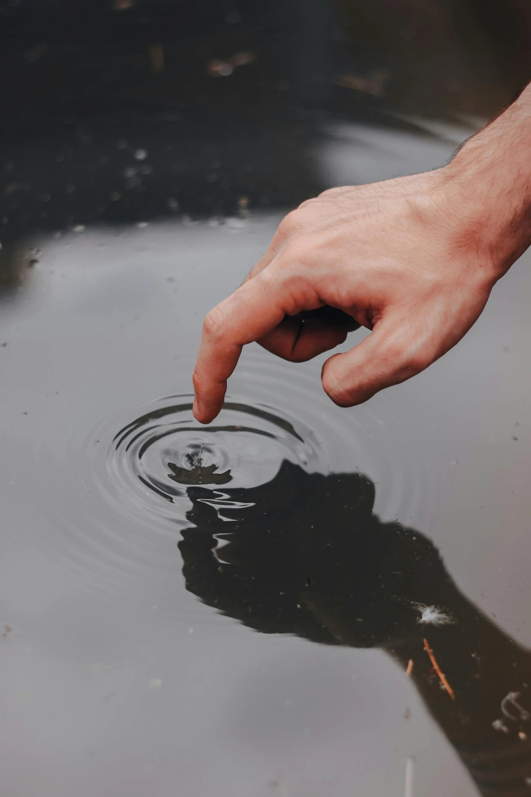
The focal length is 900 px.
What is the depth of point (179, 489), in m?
0.603
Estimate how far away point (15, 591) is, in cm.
53.2
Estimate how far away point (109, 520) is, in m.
0.577
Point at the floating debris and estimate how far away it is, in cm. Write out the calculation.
Location: (438, 670)
Edge pixels: (424, 640), (454, 699)
Size in pixels = sqrt((454 - 424)^2 + (699 - 640)^2) = 66 px
True size: about 3.7 cm
Depth = focal length * true size / size in pixels = 900 * 3.7 / 66 = 50.5 cm
